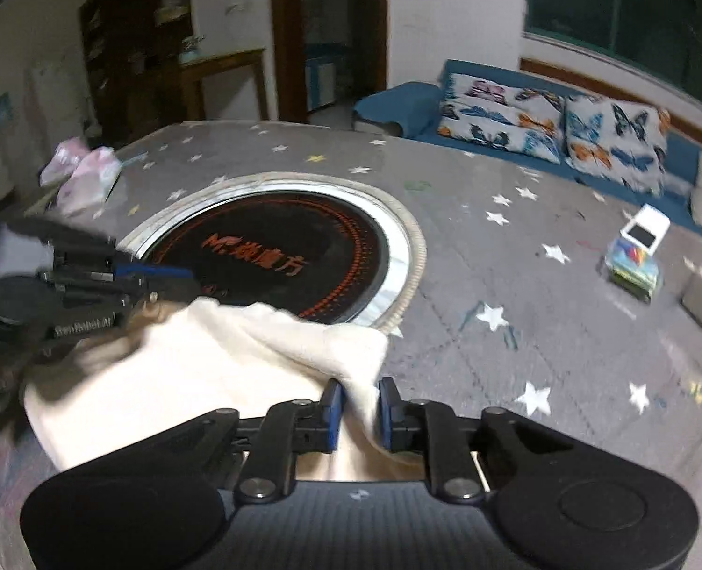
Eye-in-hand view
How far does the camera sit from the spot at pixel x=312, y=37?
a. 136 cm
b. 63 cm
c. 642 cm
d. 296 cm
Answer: d. 296 cm
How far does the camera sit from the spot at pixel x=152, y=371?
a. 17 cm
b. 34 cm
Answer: a. 17 cm
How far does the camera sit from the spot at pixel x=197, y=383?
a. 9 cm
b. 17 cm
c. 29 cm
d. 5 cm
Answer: b. 17 cm
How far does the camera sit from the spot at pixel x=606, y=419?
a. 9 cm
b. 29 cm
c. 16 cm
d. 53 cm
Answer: c. 16 cm
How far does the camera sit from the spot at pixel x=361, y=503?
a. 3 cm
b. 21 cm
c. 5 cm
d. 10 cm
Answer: c. 5 cm
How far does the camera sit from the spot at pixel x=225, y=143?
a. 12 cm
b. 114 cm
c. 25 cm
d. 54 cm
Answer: d. 54 cm
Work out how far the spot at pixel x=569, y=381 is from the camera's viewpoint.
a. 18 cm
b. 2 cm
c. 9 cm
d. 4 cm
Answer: a. 18 cm
